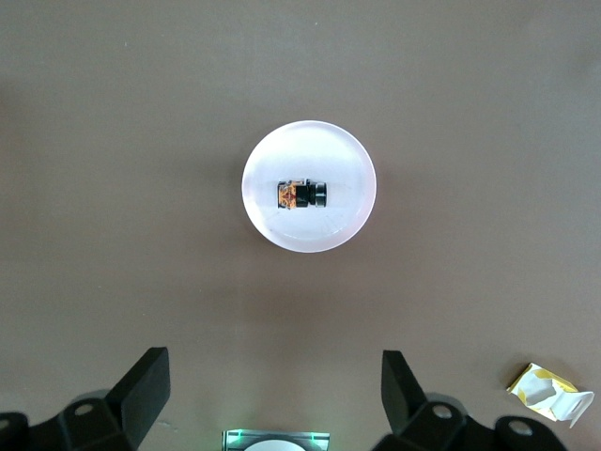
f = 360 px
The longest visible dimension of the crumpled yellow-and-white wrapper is 5.2 inches.
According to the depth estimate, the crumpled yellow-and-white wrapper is 24.5 inches from the camera.
